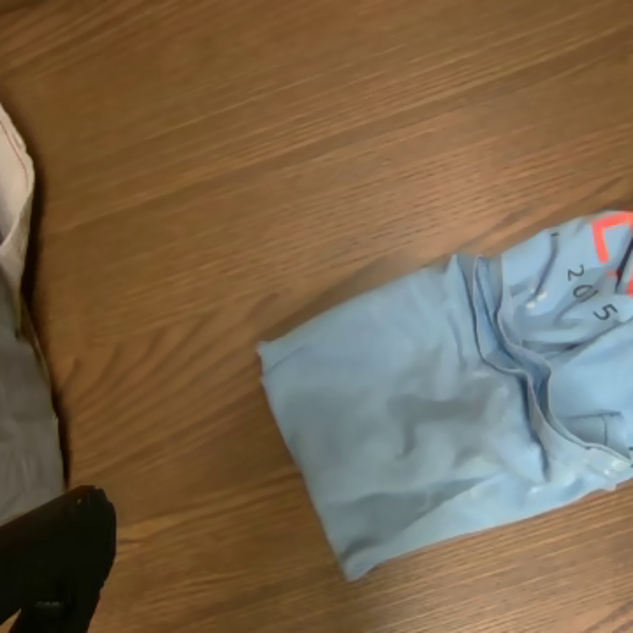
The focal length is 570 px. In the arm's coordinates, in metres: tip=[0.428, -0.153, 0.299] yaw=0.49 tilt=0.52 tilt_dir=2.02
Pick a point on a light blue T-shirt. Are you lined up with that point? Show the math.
Light blue T-shirt: at (560, 366)
Spot straight below the gripper: (378, 394)
Gap right in the picture ≈ 0.120 m
Gap up in the picture ≈ 0.019 m
Picture right, in the arm's axes = (cos(yaw), sin(yaw)) = (cos(0.49), sin(0.49)) = (0.882, 0.471)
Picture up, in the arm's axes = (-sin(yaw), cos(yaw)) = (-0.471, 0.882)
Move = gap right × picture right + gap up × picture up = 0.120 × (0.882, 0.471) + 0.019 × (-0.471, 0.882) = (0.097, 0.073) m
Target = tip + move = (0.428, -0.153) + (0.097, 0.073) = (0.525, -0.080) m
Distance to move = √(0.097² + 0.073²) = 0.121 m
Lined up (within 0.02 m)? 0.121 ≥ 0.02, so no
